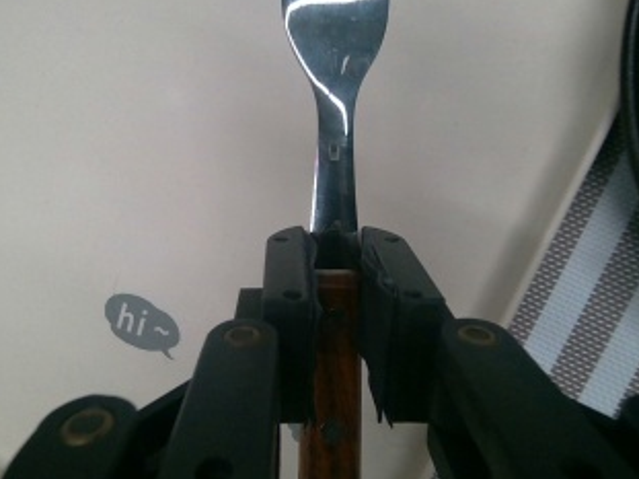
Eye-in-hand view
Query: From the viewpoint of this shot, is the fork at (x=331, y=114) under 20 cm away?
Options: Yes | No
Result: Yes
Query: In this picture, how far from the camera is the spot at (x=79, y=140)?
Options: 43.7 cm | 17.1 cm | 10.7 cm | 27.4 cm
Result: 17.1 cm
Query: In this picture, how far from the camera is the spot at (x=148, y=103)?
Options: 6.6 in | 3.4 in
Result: 6.6 in
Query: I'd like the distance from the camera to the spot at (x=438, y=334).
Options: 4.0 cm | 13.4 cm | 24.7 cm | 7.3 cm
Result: 7.3 cm
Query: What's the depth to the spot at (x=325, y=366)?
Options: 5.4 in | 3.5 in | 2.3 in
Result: 3.5 in
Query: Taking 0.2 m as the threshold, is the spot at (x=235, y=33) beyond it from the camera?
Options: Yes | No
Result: No
